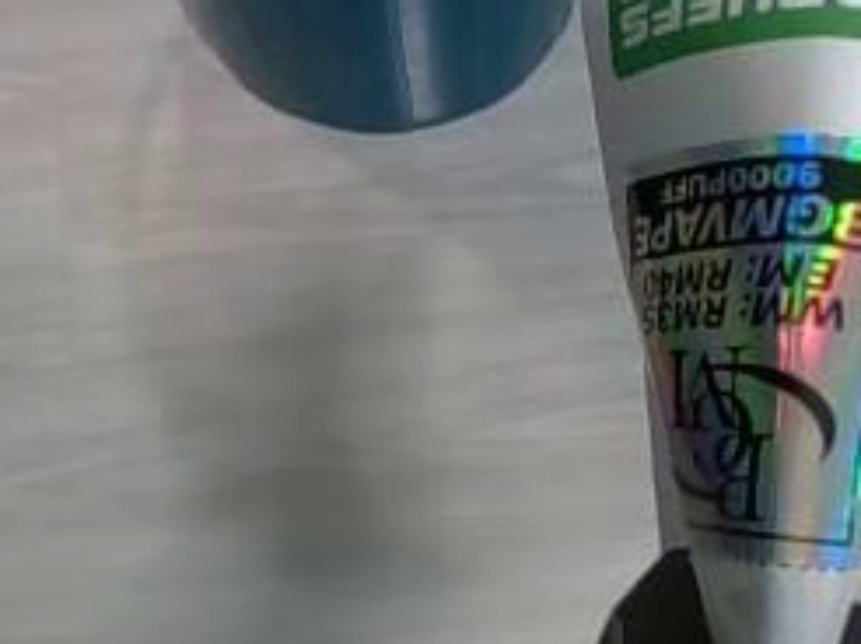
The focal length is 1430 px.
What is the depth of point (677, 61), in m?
0.075
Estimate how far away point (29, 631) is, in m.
0.709
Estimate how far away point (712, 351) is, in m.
0.073
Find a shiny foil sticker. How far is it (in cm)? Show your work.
Pixel: (761, 243)
Edge pixels: (724, 549), (776, 139)
Span in the image = √((776 − 724)² + (549 − 139)²) = 413 px
True span ≈ 2.1 cm
Depth = focal length × true span / span in the image = 1430 × 2.1 / 413 = 7.3 cm
